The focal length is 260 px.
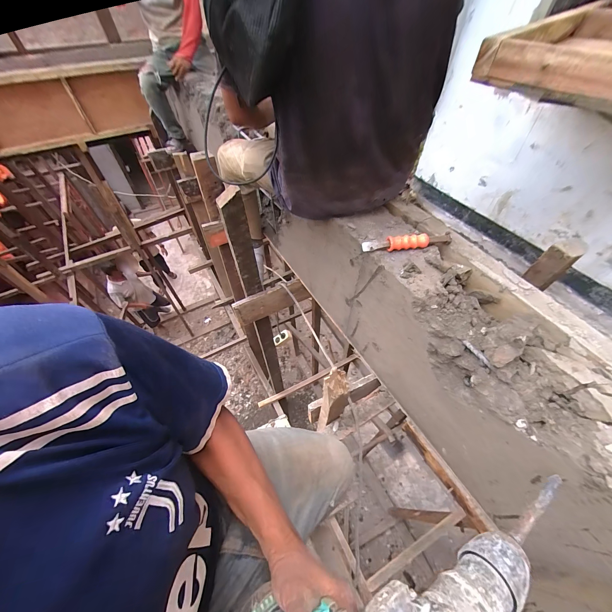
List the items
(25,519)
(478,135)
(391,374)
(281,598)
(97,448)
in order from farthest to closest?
(478,135) > (391,374) > (281,598) > (97,448) > (25,519)

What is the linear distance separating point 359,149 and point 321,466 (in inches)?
26.31

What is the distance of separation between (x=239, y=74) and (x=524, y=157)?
1.204 metres

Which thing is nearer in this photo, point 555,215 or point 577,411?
point 577,411

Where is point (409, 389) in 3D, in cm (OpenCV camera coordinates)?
(28.6, 23.1, 72.1)

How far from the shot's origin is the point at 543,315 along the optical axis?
487 millimetres

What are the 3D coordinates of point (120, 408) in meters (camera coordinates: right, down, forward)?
(-0.133, 0.073, 0.187)

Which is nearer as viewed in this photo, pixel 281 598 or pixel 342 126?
pixel 281 598

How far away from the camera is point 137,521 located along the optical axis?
182 mm

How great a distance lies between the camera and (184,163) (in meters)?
1.586

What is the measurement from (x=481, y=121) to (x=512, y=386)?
124.6 cm

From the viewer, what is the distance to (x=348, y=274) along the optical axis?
736 millimetres

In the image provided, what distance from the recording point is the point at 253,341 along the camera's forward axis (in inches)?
87.78

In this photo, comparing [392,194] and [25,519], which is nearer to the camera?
[25,519]

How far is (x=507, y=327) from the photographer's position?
47.6 centimetres

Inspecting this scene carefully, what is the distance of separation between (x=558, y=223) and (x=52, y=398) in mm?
1521

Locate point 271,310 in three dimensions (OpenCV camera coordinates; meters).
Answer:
(-0.155, 0.021, 1.167)

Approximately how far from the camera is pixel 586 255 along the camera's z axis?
3.386ft

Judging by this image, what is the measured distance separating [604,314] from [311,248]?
1.238 m

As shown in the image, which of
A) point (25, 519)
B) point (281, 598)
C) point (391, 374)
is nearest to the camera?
point (25, 519)

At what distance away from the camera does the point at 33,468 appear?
139mm

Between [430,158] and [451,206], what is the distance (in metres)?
0.286

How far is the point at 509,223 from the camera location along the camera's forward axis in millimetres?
1216
